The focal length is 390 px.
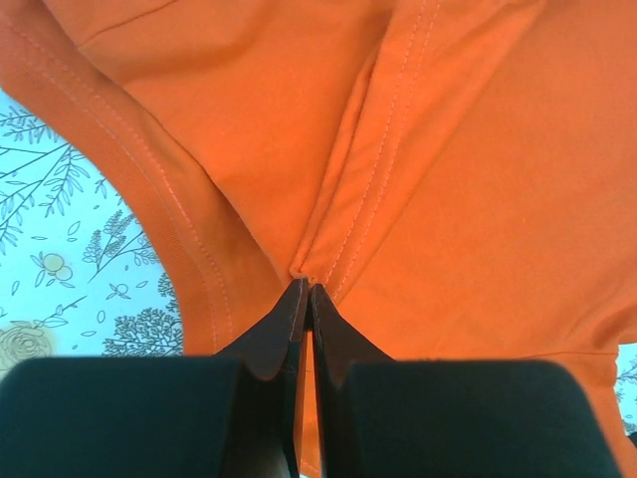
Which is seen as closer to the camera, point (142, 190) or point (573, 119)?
point (142, 190)

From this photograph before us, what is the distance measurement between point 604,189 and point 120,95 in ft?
0.91

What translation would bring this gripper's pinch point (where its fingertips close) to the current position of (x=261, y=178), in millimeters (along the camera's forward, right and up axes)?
(47, -23, 50)

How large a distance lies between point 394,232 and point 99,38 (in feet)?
0.56

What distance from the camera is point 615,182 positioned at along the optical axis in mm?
234

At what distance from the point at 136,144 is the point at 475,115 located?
180mm

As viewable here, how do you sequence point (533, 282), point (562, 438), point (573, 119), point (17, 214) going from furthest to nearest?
point (533, 282) → point (573, 119) → point (17, 214) → point (562, 438)

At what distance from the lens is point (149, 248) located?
20.7 cm

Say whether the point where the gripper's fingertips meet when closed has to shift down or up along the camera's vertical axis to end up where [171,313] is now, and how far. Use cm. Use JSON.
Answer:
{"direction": "down", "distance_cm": 2.1}

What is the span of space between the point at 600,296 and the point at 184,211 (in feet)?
0.86

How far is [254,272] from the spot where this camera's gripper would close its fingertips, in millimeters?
72

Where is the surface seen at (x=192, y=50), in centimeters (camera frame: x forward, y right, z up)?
(17.3, -5.3, 8.6)

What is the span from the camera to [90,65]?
179mm

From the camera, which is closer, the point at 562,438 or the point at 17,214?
the point at 562,438

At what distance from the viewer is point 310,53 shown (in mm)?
187

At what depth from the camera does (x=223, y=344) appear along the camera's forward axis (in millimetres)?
216

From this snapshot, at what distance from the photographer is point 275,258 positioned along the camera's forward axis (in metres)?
0.20

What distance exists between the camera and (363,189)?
19.0cm

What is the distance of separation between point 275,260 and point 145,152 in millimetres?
84

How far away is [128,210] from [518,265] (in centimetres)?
22.7

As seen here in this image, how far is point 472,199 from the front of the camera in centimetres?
22.5

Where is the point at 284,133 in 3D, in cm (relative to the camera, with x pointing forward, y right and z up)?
(19.5, -1.3, 5.4)

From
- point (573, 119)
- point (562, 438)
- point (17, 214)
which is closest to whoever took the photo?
point (562, 438)

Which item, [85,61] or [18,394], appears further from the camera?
[85,61]

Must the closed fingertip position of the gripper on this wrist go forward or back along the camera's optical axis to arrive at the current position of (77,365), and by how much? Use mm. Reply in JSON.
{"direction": "back", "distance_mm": 116}

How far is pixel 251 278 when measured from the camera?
215 millimetres

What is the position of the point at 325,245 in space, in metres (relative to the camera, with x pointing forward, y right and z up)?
(0.189, 0.007, -0.001)
